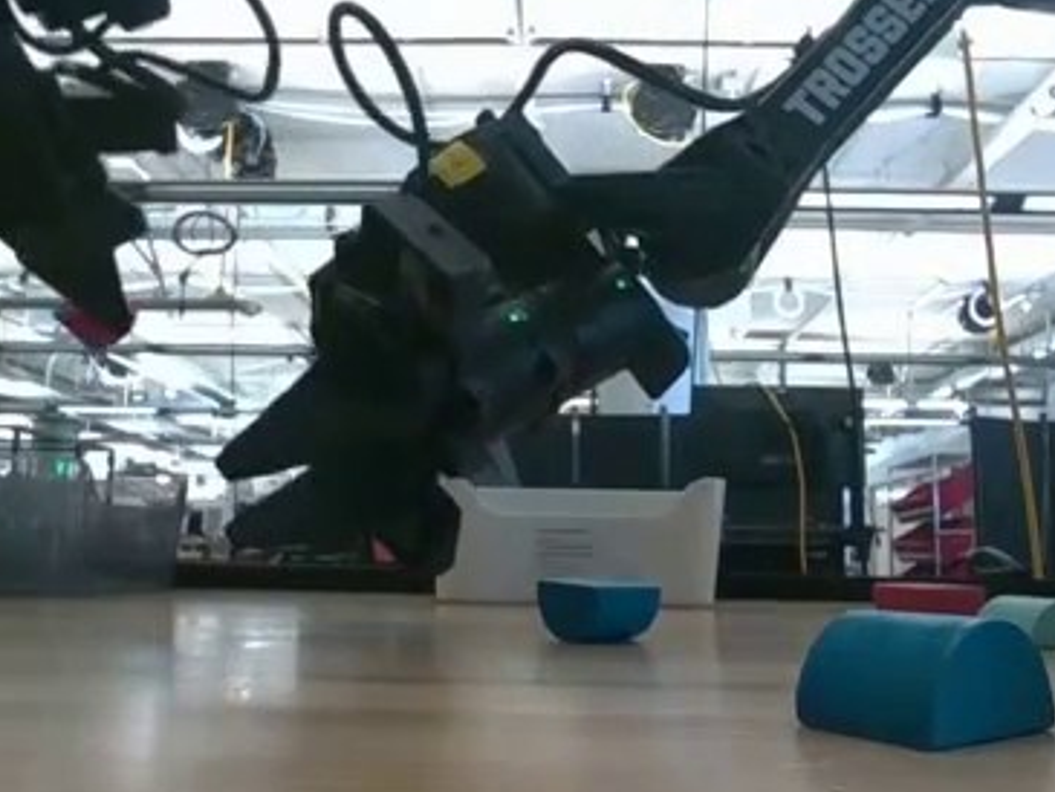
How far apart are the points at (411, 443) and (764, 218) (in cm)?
18.1
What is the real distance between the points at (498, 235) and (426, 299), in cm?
9.7
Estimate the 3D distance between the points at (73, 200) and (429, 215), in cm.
22.2
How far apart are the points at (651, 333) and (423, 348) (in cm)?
13.2
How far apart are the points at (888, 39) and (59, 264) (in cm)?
39.4
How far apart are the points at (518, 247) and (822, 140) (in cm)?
14.3
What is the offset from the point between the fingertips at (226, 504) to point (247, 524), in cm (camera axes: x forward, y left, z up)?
1.7, -0.2, -0.9
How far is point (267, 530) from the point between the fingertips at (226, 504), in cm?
2.2
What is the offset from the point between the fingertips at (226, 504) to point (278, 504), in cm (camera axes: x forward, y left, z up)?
2.6, -1.2, -0.2
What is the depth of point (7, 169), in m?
0.473
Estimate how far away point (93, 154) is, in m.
0.493
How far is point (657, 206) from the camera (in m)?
0.400
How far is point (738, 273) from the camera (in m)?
0.428
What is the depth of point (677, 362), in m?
0.433
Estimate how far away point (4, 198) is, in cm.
48.0
